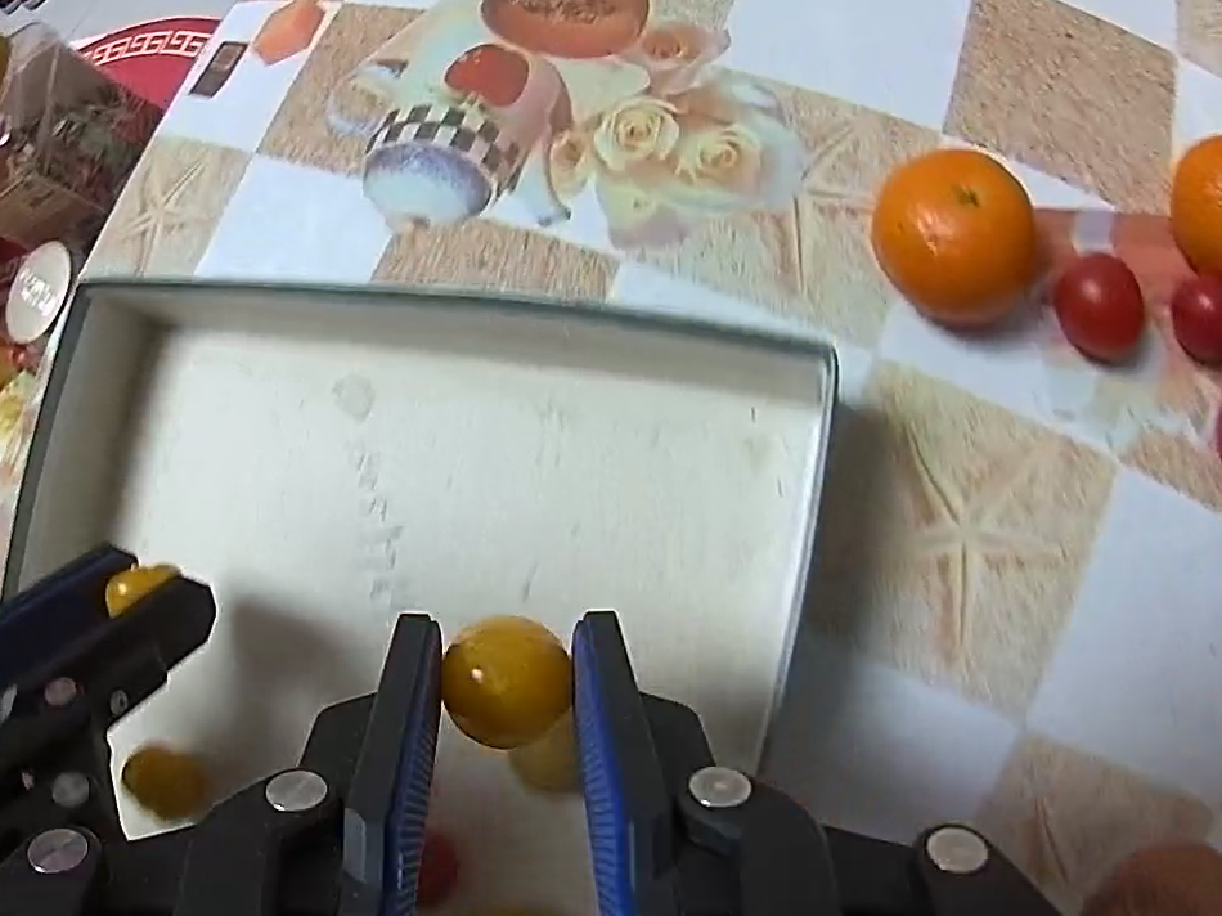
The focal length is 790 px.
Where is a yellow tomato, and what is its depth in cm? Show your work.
Pixel: (503, 668)
Edge pixels: (478, 623), (536, 739)
Apparent size = √((536 - 478)² + (739 - 623)²) = 130 px
True size ≈ 2.0 cm
Depth = focal length × true size / apparent size = 790 × 2.0 / 130 = 12.2 cm
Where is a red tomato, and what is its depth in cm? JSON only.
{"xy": [1096, 297], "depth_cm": 13.3}
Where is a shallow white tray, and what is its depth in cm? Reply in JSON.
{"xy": [345, 459], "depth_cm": 20.1}
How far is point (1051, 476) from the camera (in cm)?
14.5
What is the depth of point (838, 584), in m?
0.16
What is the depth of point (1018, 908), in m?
0.05
